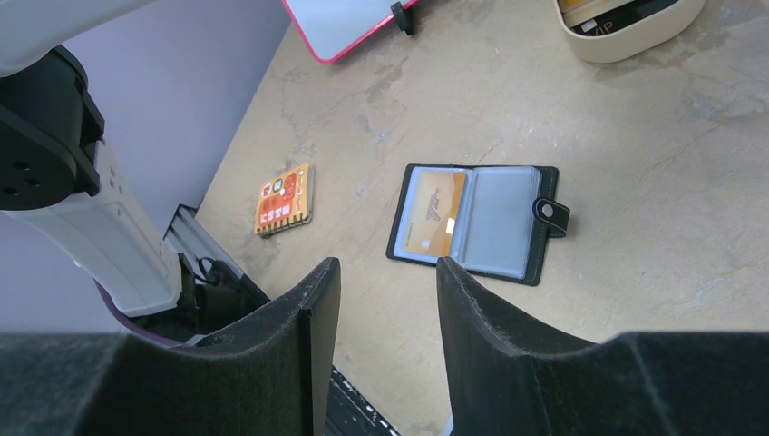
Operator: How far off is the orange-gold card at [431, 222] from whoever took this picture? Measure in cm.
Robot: 38.9 cm
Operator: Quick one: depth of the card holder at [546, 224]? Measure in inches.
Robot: 12.8 in
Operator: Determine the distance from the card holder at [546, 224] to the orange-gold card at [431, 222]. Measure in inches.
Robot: 4.3 in
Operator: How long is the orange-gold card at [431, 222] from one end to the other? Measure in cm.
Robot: 8.5 cm
